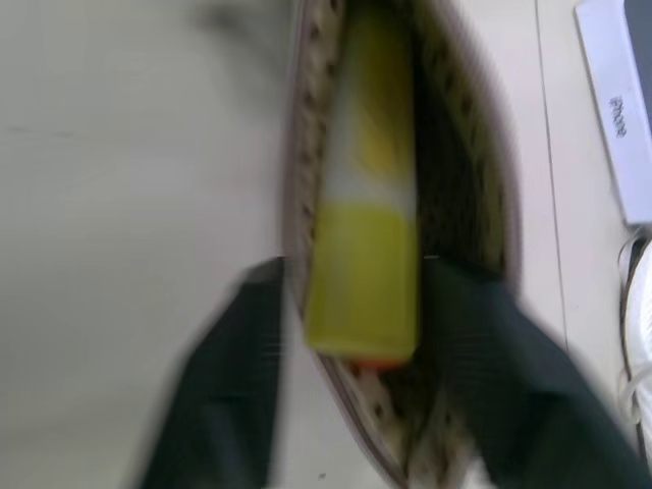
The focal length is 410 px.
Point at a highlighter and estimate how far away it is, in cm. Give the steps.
Position in the image: (363, 224)
Endpoints: (321, 180), (415, 187)
Apparent span = sqrt((415 - 321)**2 + (187 - 180)**2) = 94 px
True span ~ 2.5 cm
Depth = focal length * true span / apparent span = 410 * 2.5 / 94 = 10.9 cm
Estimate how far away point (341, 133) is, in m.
0.11
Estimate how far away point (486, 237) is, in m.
0.11
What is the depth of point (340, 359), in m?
0.10
